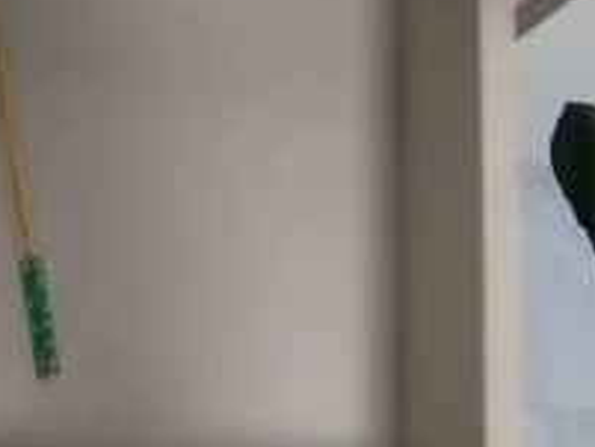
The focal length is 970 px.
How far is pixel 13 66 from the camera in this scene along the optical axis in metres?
0.603

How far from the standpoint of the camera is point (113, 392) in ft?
2.005

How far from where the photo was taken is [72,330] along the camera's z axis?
24.04 inches

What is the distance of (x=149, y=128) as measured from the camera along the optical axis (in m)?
0.621

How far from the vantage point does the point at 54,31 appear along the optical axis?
60.4cm

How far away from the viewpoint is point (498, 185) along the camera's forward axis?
0.543 meters

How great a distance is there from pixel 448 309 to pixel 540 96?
0.201 metres

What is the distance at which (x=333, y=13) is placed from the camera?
634 mm

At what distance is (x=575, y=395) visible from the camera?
3.408ft

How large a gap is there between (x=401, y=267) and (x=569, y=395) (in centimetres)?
47.0

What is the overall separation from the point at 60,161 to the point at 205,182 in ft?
0.312

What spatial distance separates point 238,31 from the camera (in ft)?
2.040

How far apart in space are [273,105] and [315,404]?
0.193 meters

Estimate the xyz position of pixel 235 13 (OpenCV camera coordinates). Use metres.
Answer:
(-0.041, -0.136, 0.619)

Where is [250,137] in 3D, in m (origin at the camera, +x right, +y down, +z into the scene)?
(-0.032, -0.057, 0.632)

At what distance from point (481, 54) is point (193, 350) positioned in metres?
0.252

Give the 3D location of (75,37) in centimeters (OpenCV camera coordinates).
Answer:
(-14.3, -12.1, 60.5)

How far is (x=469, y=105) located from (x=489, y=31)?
1.67 inches
